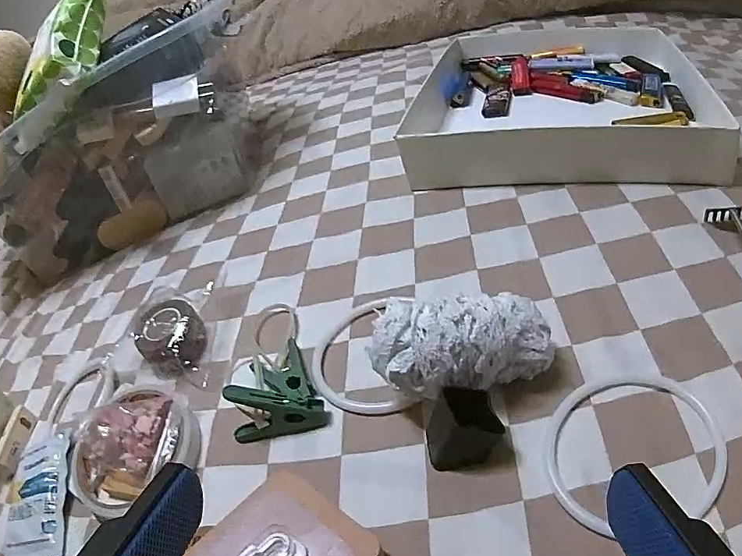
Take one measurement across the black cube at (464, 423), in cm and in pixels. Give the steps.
Real size ≈ 3.5 cm
Opposite edges: (463, 388), (467, 468)
Apparent size = √((467 - 463)² + (468 - 388)²) = 80 px
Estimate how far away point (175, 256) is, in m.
0.408
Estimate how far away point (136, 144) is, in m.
0.405
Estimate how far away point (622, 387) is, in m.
0.209
